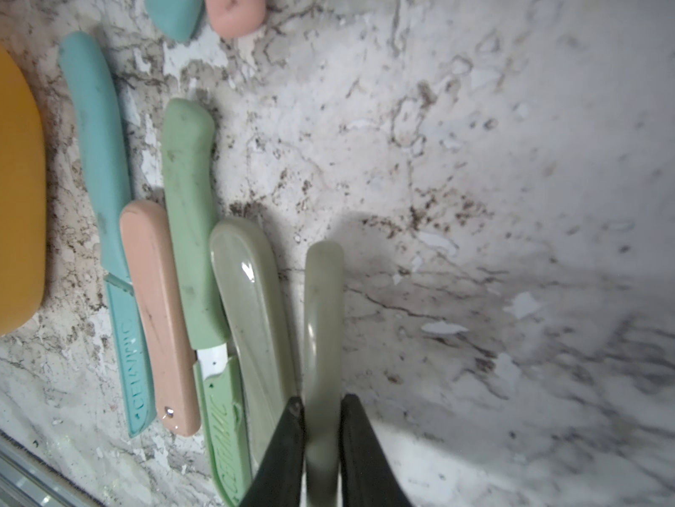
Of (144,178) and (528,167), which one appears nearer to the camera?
(528,167)

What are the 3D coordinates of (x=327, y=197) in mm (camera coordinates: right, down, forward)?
(-4, -17, 91)

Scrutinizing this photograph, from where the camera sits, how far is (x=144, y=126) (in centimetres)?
10.3

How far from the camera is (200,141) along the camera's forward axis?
0.091m

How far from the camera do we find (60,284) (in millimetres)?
142

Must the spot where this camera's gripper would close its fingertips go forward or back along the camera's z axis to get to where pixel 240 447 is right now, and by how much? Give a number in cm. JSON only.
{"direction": "forward", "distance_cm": 2.6}

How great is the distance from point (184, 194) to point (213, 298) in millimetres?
37

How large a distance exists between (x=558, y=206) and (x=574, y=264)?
1.5cm

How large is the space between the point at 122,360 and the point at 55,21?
5.42 inches

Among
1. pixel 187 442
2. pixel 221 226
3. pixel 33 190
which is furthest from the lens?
pixel 187 442

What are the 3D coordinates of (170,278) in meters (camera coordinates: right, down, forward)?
(-0.065, 0.009, 0.105)

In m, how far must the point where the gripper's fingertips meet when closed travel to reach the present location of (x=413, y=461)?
0.040

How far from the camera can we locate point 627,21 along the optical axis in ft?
0.213

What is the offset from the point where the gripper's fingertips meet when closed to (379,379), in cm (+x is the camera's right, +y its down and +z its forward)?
(2.2, -0.9, 0.6)

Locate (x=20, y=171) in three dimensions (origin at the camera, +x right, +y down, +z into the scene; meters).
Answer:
(-0.131, -0.031, 0.106)

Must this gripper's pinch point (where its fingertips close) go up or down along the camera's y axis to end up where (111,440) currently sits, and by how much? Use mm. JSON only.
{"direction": "down", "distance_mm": 57}

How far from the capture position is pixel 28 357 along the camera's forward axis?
0.555 feet

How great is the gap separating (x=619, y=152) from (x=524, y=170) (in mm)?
18

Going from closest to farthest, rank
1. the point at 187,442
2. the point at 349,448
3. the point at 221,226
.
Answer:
the point at 349,448, the point at 221,226, the point at 187,442

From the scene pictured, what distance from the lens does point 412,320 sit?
0.304 ft

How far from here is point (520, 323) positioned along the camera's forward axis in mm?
85

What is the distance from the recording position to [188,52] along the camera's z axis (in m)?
0.092

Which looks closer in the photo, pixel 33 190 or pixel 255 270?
pixel 255 270

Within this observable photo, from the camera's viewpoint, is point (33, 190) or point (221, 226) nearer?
point (221, 226)

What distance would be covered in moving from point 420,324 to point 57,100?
0.553 feet

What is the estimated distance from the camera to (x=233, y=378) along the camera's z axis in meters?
0.112
